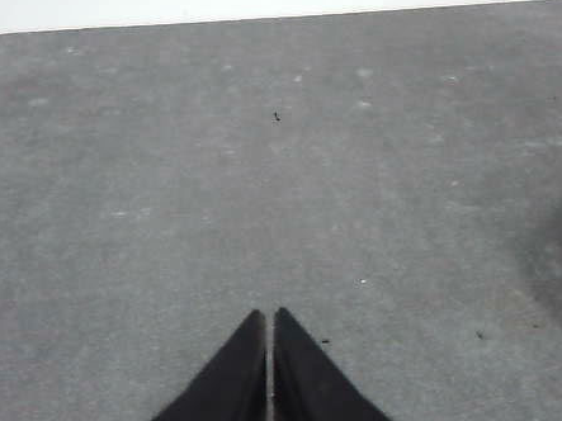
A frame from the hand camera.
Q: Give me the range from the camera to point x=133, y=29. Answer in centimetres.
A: That's 67 centimetres.
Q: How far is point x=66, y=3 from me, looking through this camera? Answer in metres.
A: Maybe 0.65 metres.
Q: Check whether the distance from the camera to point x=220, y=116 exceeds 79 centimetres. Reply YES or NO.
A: NO
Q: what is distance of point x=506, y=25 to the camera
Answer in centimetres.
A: It's about 64 centimetres away.
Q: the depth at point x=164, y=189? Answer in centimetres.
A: I'd say 38 centimetres.
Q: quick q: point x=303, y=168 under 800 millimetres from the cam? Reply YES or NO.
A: YES
